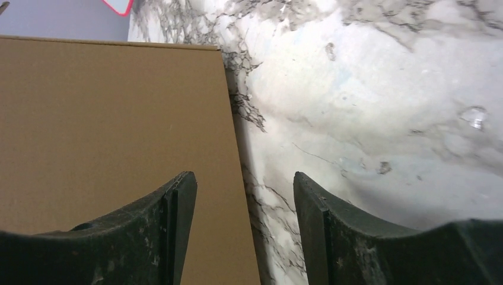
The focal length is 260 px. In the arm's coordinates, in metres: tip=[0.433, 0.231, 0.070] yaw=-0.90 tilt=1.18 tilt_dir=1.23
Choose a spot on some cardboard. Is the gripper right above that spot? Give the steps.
Cardboard: pixel (115, 120)
Spot straight below the gripper: (307, 171)
Error right in the image ≈ -0.099 m
Error up in the image ≈ 0.039 m
Image right, in the arm's axes = (cos(yaw), sin(yaw)) = (cos(-0.90), sin(-0.90)) = (0.622, -0.783)
Image up, in the arm's axes = (-sin(yaw), cos(yaw)) = (0.783, 0.622)
Move = error right × image right + error up × image up = -0.099 × (0.622, -0.783) + 0.039 × (0.783, 0.622) = (-0.031, 0.102) m
New position = tip + move = (0.433, 0.231) + (-0.031, 0.102) = (0.402, 0.333) m
Length of the move = √((-0.031)² + 0.102²) = 0.107 m
Lined up (within 0.02 m)? 0.107 ≥ 0.02, so no
